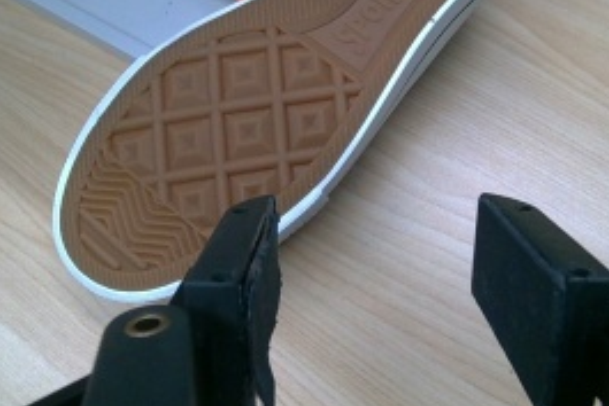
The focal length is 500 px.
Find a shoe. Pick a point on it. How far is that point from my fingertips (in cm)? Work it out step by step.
Where the fingertips would meet: pixel (376, 226), depth ≈ 11.2 cm
Shoe: pixel (242, 115), depth ≈ 19.4 cm
Forward = object depth − fingertip depth = 19.4 − 11.2 = 8.2 cm
Right of the fingertips ≈ -4.5 cm
Down from the fingertips ≈ -3.8 cm
Straight-line distance = √(forward² + right² + down²) = √(8.2² + (-4.5)² + (-3.8)²) = 10.1 cm
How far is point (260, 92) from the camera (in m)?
0.195
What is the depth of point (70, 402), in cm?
6.5
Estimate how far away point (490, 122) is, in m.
0.247
